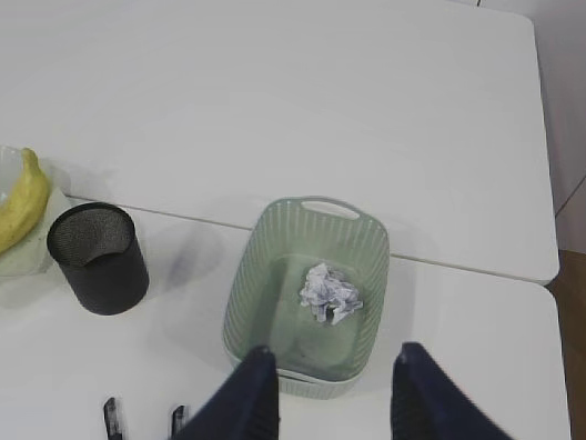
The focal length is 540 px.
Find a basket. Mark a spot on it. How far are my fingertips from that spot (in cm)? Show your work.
Where the fingertips would meet: pixel (333, 360), depth ≈ 12.1 cm
Basket: pixel (245, 300), depth ≈ 59.3 cm
Forward = object depth − fingertip depth = 59.3 − 12.1 = 47.2 cm
Right of the fingertips ≈ -10.0 cm
Down from the fingertips ≈ 3.4 cm
Total distance = √(forward² + right² + down²) = √(47.2² + (-10.0)² + 3.4²) = 48.4 cm
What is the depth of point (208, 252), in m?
0.680
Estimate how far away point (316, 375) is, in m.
0.603
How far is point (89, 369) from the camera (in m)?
0.583
